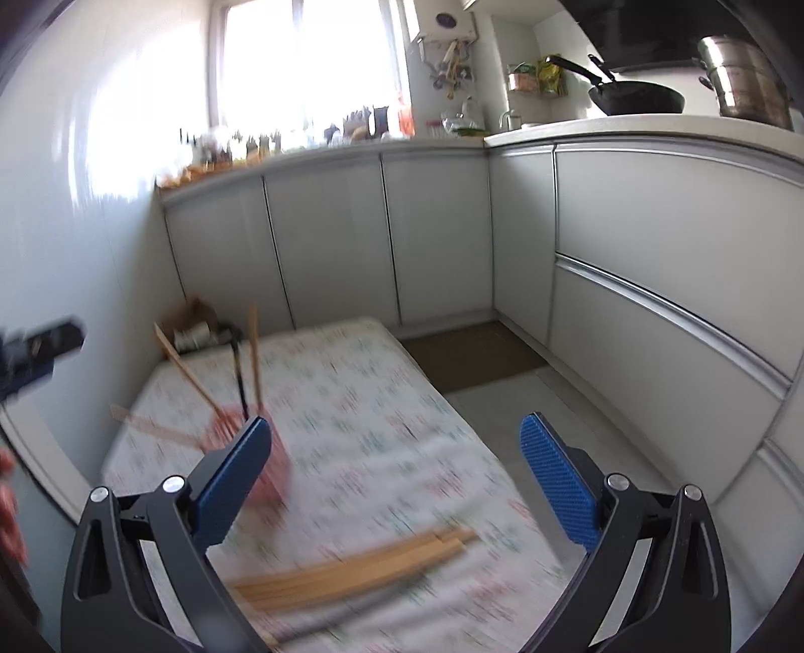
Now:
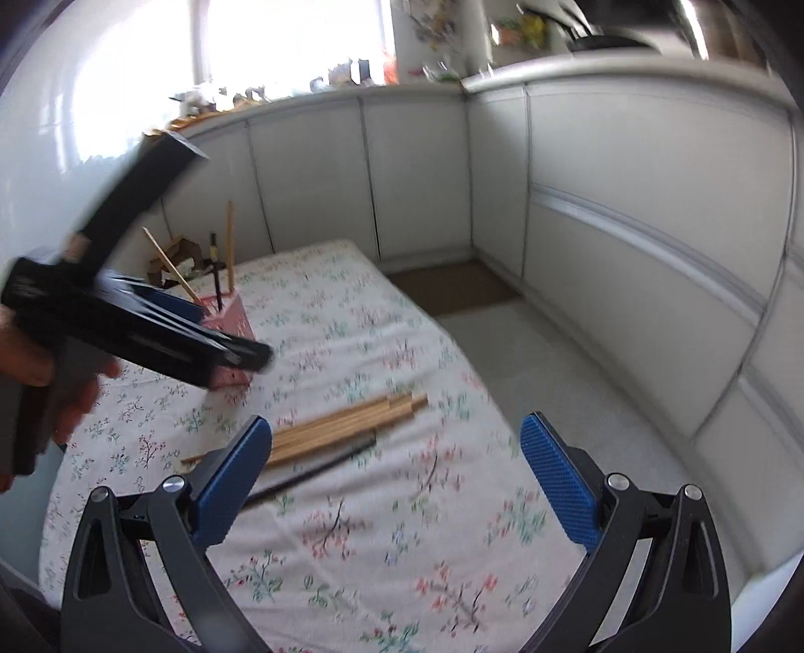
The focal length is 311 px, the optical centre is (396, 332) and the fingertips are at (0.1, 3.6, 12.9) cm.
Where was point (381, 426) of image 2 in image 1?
[432, 563]
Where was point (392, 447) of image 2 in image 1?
[445, 584]
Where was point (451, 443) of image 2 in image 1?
[504, 581]
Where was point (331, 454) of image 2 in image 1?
[382, 589]
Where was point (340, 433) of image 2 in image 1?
[390, 570]
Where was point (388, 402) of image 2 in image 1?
[439, 541]
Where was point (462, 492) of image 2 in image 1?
[514, 623]
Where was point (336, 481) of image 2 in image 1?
[392, 617]
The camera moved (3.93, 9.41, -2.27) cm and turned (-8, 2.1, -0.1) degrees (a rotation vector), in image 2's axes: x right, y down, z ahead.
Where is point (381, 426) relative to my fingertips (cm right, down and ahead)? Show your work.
Match in image 1: (432, 563)
Lens distortion: too large to triangulate
Depth ≈ 28.3 cm
Right of the camera ≈ -1.4 cm
Down from the camera ≈ 8.8 cm
Offset = (right, down, depth) − fingertips = (-1.4, 8.8, 28.3) − (0.1, 3.6, 12.9) = (-1.5, 5.2, 15.4) cm
Would the fingertips close on that exact spot? no
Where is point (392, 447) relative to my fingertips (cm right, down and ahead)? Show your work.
Match in image 1: (445, 584)
Lens distortion: too large to triangulate
Depth ≈ 26.3 cm
Right of the camera ≈ -0.4 cm
Down from the camera ≈ 10.3 cm
Offset = (right, down, depth) − fingertips = (-0.4, 10.3, 26.3) − (0.1, 3.6, 12.9) = (-0.5, 6.7, 13.4) cm
Would the fingertips close on that exact spot? no
